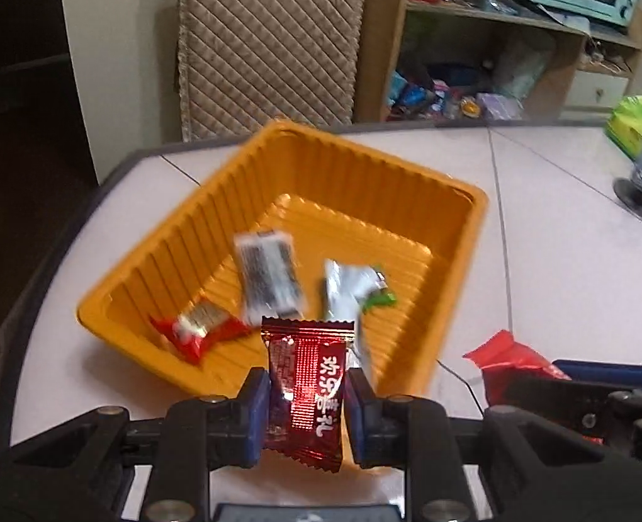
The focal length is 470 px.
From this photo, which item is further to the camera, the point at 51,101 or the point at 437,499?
the point at 51,101

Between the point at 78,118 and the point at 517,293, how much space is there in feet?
6.752

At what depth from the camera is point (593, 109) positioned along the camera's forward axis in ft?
4.064

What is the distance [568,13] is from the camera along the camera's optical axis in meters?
1.058

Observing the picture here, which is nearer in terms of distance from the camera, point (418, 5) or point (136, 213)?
point (136, 213)

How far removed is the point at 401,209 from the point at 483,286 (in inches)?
4.09

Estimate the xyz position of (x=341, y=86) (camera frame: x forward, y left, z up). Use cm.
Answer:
(111.9, -5.2, 43.5)

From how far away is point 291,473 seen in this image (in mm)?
282

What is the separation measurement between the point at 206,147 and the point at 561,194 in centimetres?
43.2

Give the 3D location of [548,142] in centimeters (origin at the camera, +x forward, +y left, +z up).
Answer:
(61.8, -33.4, 17.3)

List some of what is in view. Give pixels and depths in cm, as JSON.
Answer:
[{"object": "orange tray", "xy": [452, 269], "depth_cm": 32.7}, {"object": "pale worktop", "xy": [573, 255], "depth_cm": 45.3}, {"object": "dark red candy", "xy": [311, 387], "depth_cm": 14.4}]

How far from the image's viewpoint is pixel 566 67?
44.45 inches

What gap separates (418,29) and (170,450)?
4.854ft

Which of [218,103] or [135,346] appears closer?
[135,346]

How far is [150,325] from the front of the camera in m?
0.323

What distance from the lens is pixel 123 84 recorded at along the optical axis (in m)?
1.206

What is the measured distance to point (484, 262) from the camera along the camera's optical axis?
43.3 centimetres

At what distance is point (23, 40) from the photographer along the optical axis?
2.119 metres
